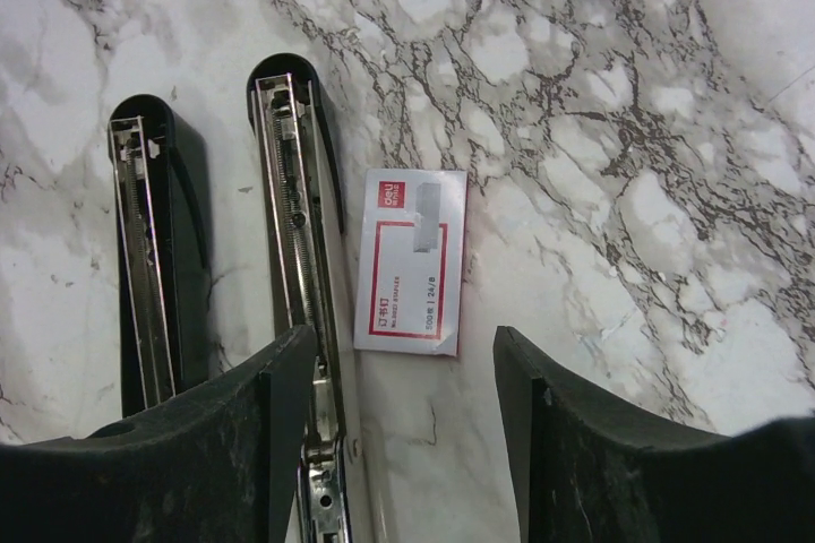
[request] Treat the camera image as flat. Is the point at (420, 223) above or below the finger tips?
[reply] Above.
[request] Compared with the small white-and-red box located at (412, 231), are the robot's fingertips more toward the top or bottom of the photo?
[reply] Bottom.
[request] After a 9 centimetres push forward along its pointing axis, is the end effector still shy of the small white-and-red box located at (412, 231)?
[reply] Nope.
